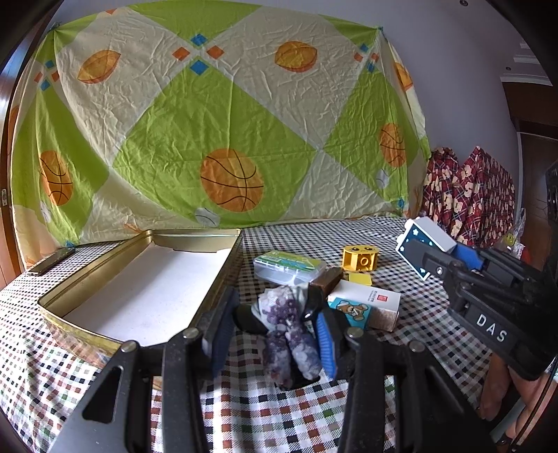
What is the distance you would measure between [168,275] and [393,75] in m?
0.939

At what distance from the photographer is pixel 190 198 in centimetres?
47.9

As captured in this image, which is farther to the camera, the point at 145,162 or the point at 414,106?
the point at 414,106

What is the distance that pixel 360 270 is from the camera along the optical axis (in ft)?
1.029

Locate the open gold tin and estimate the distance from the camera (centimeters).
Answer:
(115, 278), 25.6 centimeters

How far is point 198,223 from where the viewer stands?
1.710ft

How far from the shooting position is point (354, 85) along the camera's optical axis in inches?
19.91

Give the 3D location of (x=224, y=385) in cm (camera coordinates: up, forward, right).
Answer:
(-10.8, 12.7, -3.6)

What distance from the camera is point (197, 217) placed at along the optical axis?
1.681 feet

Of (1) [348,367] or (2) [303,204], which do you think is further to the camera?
(2) [303,204]

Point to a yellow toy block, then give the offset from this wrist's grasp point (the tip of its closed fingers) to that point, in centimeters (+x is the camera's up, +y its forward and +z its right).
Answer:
(361,258), offset (0.4, 18.2, 13.8)

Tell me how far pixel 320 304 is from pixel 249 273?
23.0 cm

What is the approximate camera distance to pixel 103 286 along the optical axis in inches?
9.05

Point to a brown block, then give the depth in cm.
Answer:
[327,278], 22.8 cm

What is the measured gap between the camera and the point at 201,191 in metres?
0.476

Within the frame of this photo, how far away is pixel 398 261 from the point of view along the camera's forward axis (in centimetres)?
34.0

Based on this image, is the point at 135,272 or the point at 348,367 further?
the point at 135,272

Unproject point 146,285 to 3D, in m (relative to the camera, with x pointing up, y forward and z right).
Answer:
(-0.066, 0.256, -0.175)

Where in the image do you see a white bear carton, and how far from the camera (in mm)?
(366, 305), 179 mm

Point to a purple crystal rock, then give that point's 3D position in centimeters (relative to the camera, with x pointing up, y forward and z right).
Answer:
(289, 334), at (-4.5, 9.1, 0.8)

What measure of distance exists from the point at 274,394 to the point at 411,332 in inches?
5.76

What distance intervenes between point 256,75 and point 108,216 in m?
0.524

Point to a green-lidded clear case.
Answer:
(289, 270)
